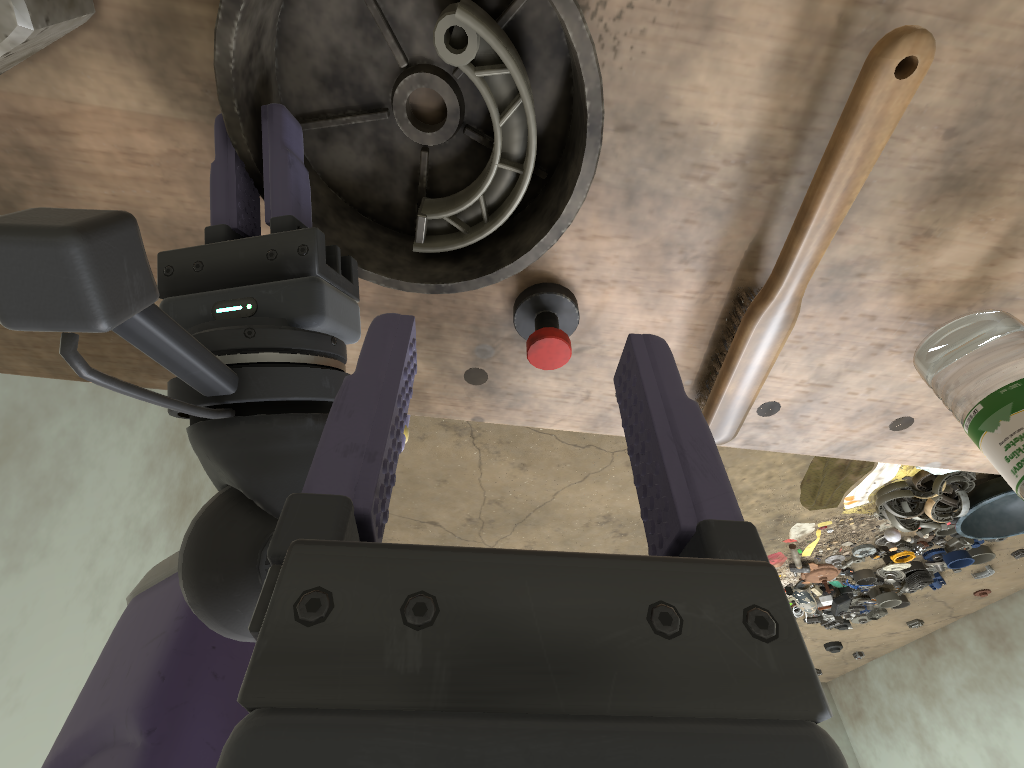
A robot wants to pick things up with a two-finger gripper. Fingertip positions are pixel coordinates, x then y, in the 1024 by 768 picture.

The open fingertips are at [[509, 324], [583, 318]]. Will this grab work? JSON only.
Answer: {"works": true}

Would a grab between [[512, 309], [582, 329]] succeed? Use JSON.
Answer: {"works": true}

